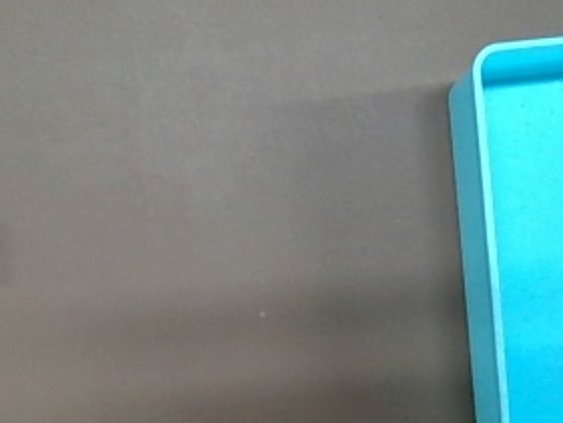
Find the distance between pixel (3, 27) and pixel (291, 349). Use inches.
11.6
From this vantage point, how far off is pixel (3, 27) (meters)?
0.524
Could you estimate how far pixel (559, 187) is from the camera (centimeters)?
53.4
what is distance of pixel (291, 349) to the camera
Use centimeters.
53.8
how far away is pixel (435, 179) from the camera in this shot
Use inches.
21.0
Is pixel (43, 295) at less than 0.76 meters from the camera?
yes
